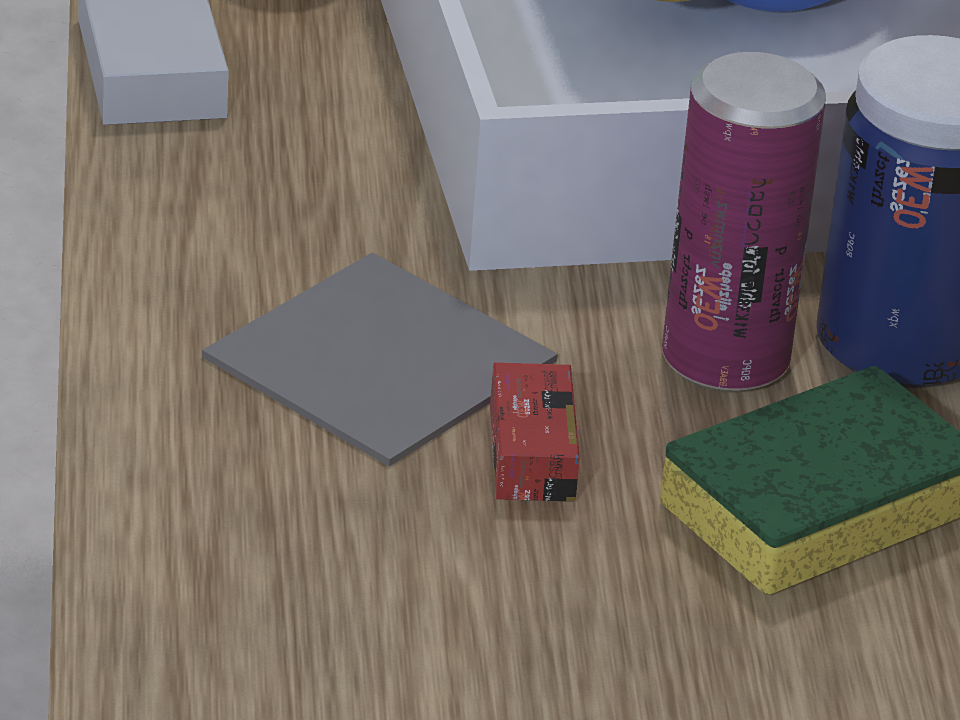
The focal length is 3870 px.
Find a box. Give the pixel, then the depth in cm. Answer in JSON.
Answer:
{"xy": [534, 432], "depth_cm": 150.1}

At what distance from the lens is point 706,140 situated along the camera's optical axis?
1.506m

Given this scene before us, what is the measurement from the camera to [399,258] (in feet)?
5.361

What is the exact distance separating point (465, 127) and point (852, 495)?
25.8 cm

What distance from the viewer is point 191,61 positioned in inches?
67.07

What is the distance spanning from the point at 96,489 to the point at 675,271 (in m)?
0.250

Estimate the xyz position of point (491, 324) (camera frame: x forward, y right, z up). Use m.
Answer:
(1.592, 0.005, 0.015)

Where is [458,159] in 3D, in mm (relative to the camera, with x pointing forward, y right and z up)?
(1639, -9, 85)

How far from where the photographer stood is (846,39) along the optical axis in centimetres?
180.1

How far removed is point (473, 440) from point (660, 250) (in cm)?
15.7

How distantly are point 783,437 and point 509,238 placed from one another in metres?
0.184

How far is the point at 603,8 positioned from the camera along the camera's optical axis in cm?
181.0

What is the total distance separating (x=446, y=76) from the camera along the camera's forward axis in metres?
1.656

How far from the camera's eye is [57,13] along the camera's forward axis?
3084 millimetres

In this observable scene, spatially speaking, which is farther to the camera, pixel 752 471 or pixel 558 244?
pixel 558 244

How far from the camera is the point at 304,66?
5.762 ft

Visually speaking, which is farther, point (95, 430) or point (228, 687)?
point (95, 430)

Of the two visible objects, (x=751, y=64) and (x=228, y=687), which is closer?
(x=228, y=687)
